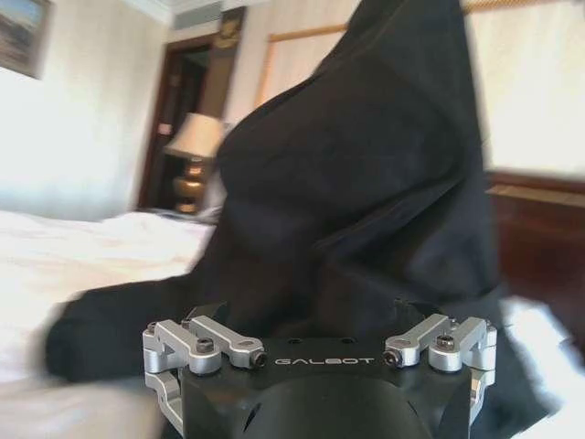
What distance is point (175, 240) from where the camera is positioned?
4.288ft

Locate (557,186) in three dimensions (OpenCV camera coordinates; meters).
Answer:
(1.078, -0.158, 1.471)

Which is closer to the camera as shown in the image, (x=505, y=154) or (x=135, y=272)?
(x=135, y=272)

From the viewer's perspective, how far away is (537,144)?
1546 millimetres

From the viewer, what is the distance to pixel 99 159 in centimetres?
330.5

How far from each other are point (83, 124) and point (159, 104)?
0.71m

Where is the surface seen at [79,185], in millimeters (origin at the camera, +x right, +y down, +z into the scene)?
(-1944, -355, 3223)

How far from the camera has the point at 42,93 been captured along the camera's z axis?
288.8cm

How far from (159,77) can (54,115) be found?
101.6cm

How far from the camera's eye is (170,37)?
11.407 feet

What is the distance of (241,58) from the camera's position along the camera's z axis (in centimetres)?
276.3

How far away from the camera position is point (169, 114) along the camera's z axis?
3.59 metres

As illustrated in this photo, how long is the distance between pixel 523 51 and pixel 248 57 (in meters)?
1.84

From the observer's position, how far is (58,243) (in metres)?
1.03

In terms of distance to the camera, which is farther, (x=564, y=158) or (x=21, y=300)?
(x=564, y=158)

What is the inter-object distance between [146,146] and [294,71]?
186.9 cm

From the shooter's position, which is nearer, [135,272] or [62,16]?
[135,272]
